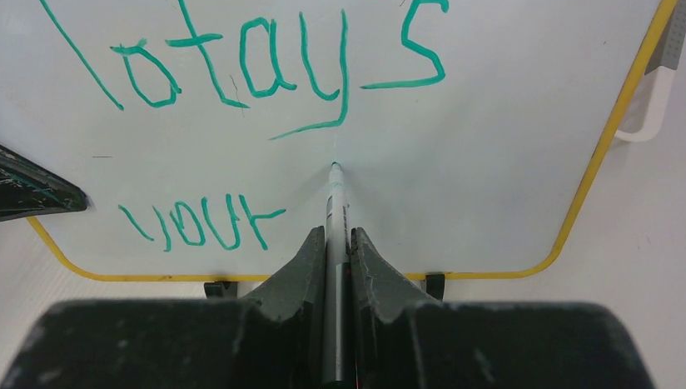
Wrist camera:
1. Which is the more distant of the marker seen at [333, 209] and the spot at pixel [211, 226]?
The spot at pixel [211, 226]
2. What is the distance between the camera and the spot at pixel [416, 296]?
78 millimetres
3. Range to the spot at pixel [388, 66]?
169 millimetres
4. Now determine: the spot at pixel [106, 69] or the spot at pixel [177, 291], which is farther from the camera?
The spot at pixel [177, 291]
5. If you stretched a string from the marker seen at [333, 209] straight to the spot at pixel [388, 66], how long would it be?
72 millimetres
